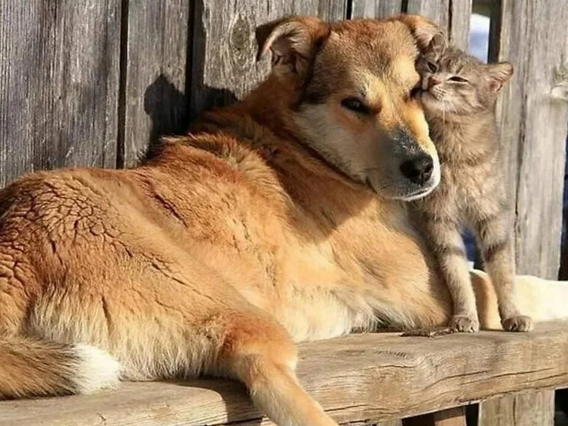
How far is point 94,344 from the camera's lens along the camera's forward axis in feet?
10.3

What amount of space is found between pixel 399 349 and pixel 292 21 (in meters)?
1.06

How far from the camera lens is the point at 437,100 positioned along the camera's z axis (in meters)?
4.01

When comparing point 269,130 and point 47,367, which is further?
point 269,130

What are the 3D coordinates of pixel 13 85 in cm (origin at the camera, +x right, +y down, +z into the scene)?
(-75, -36, 355)

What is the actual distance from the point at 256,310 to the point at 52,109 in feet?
2.88

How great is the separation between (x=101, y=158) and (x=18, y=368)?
1042 millimetres

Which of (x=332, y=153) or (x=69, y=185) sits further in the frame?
(x=332, y=153)

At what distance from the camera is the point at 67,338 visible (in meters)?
3.11

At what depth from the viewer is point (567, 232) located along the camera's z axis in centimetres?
525

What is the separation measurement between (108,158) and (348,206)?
76 cm

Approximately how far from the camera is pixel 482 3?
713 cm

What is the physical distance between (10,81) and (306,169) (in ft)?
3.23

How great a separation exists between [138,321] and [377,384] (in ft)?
2.25

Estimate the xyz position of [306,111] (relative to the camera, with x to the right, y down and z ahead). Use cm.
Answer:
(7, -32, 403)

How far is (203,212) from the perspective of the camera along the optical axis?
12.0 feet

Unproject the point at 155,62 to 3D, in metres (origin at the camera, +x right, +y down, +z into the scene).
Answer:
(-0.40, -0.46, 3.94)

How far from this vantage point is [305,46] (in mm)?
4002

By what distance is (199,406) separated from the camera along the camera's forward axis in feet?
9.80

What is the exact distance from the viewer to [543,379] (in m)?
4.09
